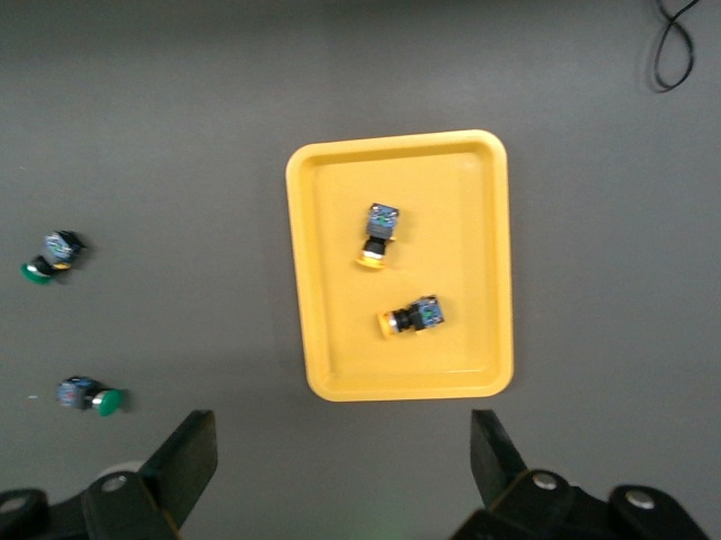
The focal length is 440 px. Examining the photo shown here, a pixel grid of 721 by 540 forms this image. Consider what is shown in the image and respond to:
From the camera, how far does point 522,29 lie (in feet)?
1.690

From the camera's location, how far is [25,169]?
0.607 m

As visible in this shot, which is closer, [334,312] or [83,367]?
[334,312]

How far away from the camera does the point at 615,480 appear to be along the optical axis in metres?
0.590

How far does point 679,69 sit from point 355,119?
1.263 feet

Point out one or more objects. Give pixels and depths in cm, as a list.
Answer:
- yellow tray (490, 225): 54.3 cm

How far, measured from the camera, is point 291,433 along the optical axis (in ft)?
2.065

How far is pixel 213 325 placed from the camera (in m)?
0.614

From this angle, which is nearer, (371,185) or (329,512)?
(371,185)

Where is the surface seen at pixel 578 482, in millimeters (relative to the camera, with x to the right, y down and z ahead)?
(297, 291, 596)

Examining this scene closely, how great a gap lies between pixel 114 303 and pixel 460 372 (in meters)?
0.499

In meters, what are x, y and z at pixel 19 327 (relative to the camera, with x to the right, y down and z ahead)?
(-0.516, 0.084, 0.647)

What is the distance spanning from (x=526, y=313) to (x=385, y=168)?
0.262m

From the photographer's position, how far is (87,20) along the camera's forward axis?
0.566 m

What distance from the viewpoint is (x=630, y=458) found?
1.914 feet

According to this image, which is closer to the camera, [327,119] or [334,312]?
[327,119]

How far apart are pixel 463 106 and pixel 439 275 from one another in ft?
0.697

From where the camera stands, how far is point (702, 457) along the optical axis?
0.573 meters
